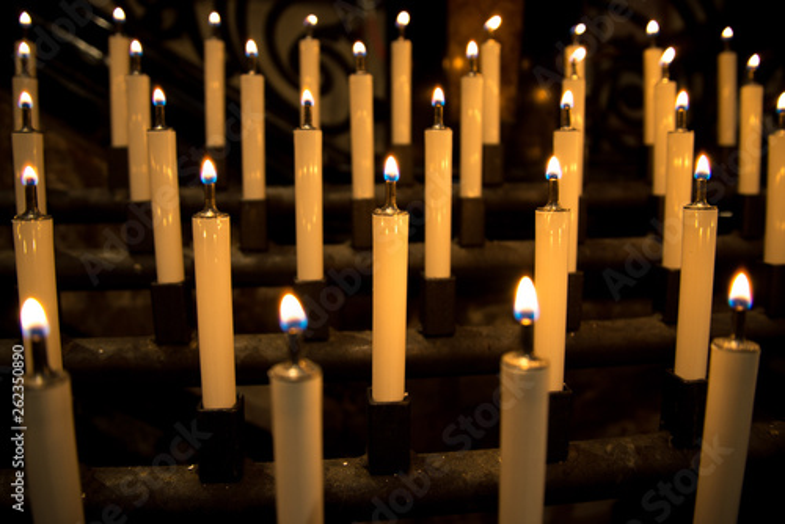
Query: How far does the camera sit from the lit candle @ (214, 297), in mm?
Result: approximately 519mm
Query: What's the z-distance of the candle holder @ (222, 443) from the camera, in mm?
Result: approximately 523mm
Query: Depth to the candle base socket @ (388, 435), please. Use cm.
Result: approximately 52.4cm
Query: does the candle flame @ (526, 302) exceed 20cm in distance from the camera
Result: yes
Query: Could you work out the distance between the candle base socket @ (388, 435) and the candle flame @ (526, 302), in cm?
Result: approximately 15.0cm
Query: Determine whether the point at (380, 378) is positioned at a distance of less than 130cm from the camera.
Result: yes
